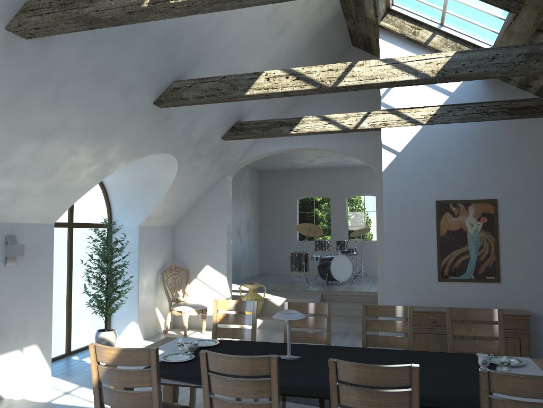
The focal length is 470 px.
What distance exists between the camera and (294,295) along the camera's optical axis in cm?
905

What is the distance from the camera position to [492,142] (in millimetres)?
5998

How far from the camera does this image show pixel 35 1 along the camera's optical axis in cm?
318

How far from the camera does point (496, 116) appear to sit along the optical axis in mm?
6016

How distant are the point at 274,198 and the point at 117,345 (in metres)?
7.14

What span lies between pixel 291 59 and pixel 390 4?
1486 millimetres

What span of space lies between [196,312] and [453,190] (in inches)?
174

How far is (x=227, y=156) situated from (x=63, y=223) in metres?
2.72

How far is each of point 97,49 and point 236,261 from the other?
8148 mm

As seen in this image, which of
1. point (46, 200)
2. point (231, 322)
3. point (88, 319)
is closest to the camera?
point (231, 322)

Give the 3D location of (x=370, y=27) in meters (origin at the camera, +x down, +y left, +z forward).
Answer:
(-2.49, -1.41, 6.66)

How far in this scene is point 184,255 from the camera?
846cm

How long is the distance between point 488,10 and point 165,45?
354 centimetres

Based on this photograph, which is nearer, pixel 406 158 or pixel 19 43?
pixel 19 43

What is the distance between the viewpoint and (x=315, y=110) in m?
7.96

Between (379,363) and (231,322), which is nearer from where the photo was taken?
(379,363)

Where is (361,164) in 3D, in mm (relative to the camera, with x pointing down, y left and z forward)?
(-1034, -2353, 12313)

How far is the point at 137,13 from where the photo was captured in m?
3.03

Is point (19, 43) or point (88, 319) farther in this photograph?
point (88, 319)

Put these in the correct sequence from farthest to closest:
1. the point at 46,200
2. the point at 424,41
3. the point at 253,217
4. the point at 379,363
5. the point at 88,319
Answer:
the point at 253,217, the point at 88,319, the point at 424,41, the point at 46,200, the point at 379,363

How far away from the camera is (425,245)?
242 inches

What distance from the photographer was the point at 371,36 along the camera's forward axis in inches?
274

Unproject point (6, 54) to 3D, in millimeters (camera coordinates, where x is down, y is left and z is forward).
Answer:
(-1079, 1925, 3410)
